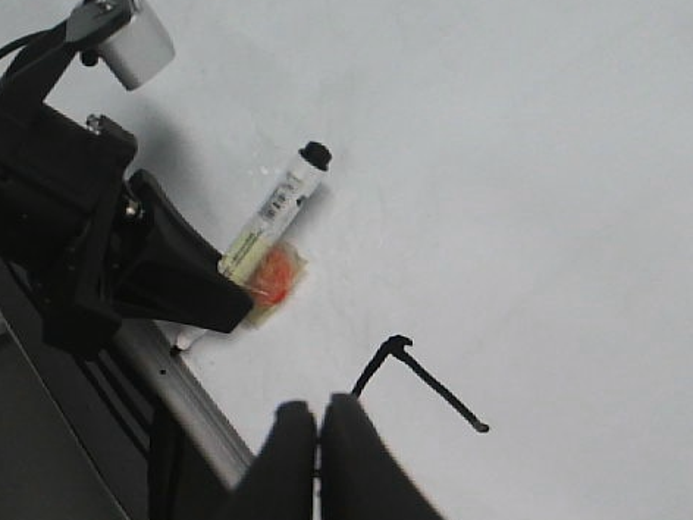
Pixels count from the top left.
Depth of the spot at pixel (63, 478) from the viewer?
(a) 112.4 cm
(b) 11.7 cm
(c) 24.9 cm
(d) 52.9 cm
a
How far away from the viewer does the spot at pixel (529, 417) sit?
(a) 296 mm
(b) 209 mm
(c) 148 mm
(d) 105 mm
a
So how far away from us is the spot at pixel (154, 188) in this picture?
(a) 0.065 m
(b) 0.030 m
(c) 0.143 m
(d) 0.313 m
d
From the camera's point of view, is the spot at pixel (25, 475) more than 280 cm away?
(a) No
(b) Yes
a
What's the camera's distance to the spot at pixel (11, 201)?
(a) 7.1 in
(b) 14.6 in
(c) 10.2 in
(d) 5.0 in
c
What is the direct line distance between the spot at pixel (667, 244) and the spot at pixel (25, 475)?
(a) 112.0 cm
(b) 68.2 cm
a
